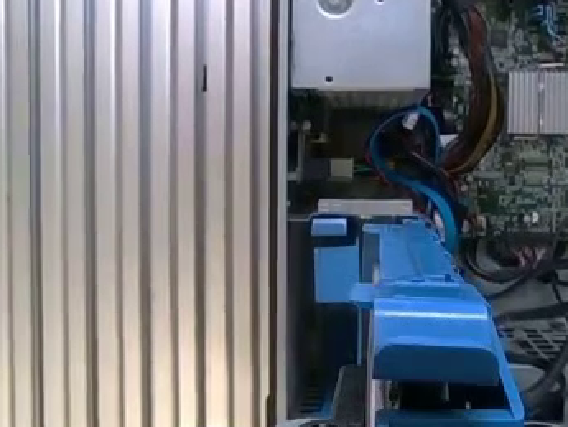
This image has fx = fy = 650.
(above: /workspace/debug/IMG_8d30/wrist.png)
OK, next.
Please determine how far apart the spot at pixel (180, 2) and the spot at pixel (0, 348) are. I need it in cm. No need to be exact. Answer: 28 cm
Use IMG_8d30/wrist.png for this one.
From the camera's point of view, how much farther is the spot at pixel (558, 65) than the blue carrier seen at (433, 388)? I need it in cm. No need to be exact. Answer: 30 cm
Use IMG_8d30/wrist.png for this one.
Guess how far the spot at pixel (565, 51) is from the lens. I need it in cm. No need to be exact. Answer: 41 cm
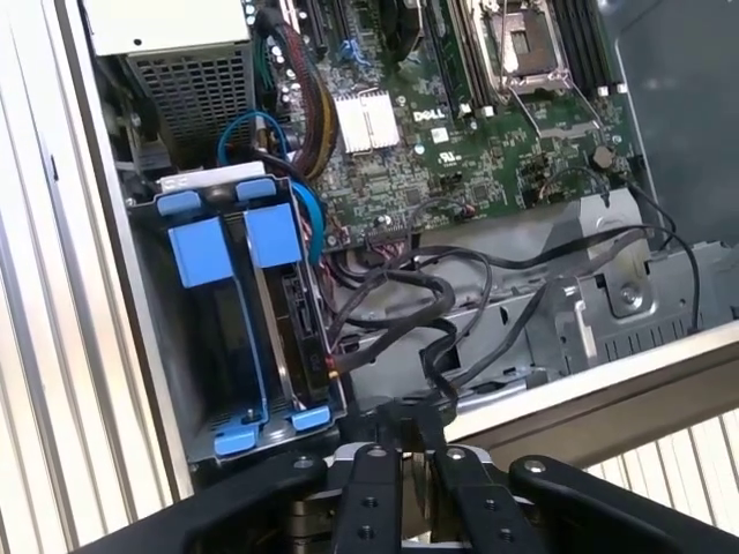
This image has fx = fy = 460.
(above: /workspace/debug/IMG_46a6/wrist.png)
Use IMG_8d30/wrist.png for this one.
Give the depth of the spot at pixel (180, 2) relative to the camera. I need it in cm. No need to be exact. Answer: 46 cm
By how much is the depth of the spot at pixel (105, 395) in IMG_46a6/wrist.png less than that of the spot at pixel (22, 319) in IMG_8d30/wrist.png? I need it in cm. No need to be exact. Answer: 17 cm
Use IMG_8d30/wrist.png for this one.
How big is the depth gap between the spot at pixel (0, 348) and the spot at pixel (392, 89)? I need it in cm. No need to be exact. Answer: 21 cm
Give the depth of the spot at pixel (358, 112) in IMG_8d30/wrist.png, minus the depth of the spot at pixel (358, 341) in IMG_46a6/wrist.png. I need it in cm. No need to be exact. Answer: 9 cm
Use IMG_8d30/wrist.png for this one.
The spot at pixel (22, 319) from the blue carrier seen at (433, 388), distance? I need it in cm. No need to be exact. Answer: 45 cm
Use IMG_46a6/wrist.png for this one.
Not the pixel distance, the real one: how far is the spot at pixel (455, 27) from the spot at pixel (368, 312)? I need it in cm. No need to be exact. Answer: 24 cm
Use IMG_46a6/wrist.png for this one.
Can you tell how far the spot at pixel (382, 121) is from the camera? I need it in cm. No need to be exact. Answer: 35 cm
